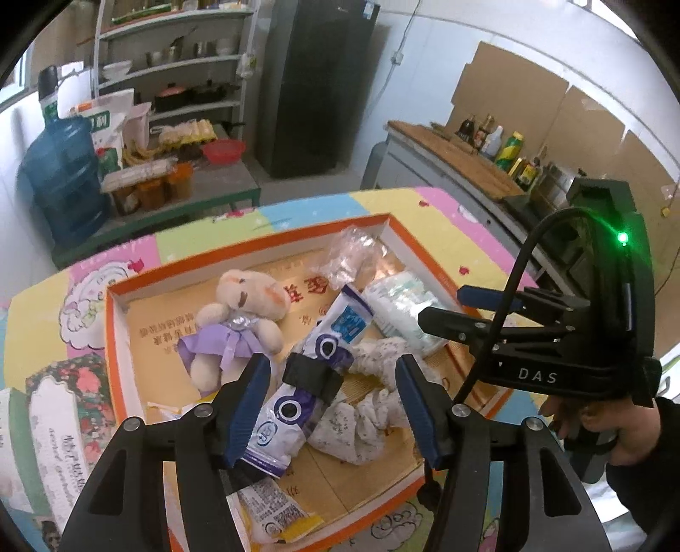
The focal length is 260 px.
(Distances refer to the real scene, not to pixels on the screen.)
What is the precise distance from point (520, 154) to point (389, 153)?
0.683 meters

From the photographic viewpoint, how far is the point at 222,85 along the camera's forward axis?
1217 mm

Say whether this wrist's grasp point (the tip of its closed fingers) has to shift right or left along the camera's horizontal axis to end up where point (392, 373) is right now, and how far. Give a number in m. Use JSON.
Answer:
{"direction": "right", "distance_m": 0.039}

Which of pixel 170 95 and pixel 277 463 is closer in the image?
pixel 277 463

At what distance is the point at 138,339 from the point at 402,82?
195.4cm

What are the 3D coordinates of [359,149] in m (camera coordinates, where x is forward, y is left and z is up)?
(1.941, -0.197, 1.171)

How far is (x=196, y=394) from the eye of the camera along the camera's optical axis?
0.157 m

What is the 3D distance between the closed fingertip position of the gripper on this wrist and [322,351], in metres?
0.018

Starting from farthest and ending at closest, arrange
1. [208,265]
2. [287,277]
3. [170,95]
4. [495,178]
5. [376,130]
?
1. [376,130]
2. [170,95]
3. [495,178]
4. [287,277]
5. [208,265]

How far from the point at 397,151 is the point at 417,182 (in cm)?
17.7

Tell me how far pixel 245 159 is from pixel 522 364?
7.456 feet

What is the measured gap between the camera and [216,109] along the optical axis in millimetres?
1389

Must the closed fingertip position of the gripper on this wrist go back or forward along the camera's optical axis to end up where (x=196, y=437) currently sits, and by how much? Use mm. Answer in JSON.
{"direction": "back", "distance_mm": 71}

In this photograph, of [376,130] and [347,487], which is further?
[376,130]

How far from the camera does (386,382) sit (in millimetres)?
168

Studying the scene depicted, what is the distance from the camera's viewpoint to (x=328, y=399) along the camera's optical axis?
0.473 feet

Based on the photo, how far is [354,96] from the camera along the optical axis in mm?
1561

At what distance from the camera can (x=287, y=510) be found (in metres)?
0.107

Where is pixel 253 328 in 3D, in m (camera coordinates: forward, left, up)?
(0.166, 0.054, -0.024)

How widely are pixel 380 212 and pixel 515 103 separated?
4.103 feet

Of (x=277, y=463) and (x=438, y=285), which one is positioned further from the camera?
(x=438, y=285)

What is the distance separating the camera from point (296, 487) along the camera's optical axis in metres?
0.136

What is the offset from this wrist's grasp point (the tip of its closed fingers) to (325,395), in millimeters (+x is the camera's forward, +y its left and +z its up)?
(11, 6, -25)

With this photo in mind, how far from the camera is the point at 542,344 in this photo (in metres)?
0.103

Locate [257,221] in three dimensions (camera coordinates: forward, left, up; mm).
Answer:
(286, 89, 80)

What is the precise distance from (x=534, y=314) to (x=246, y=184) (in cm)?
89.2

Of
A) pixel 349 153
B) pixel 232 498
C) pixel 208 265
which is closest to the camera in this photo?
pixel 232 498
